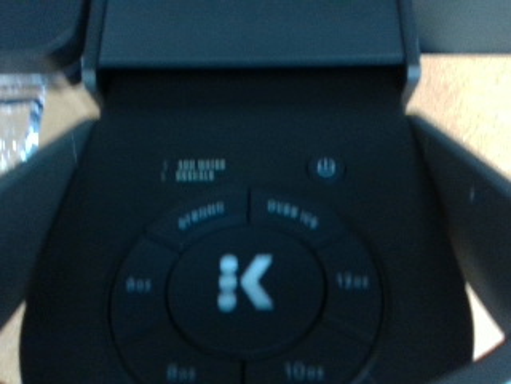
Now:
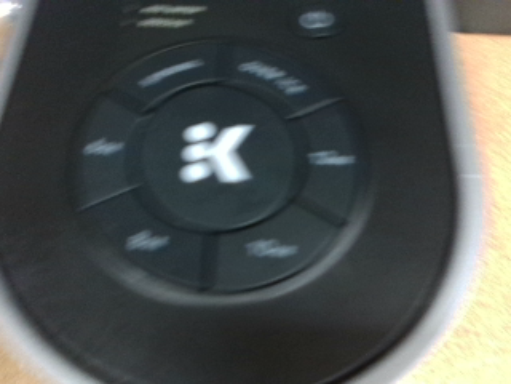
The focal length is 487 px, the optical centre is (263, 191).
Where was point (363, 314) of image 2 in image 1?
out of view
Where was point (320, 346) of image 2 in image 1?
out of view
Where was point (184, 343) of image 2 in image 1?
out of view
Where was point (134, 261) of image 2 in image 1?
out of view
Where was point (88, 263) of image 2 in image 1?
out of view
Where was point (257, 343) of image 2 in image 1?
out of view
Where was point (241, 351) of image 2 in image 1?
out of view
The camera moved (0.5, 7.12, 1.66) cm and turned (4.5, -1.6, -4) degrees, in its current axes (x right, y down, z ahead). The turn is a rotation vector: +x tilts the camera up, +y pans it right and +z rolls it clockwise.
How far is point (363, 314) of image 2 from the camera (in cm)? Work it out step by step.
In image 1: out of view, so can't triangulate
Estimated depth: about 9.7 cm
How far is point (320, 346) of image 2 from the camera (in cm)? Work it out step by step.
In image 1: out of view, so can't triangulate
Estimated depth: about 9.4 cm
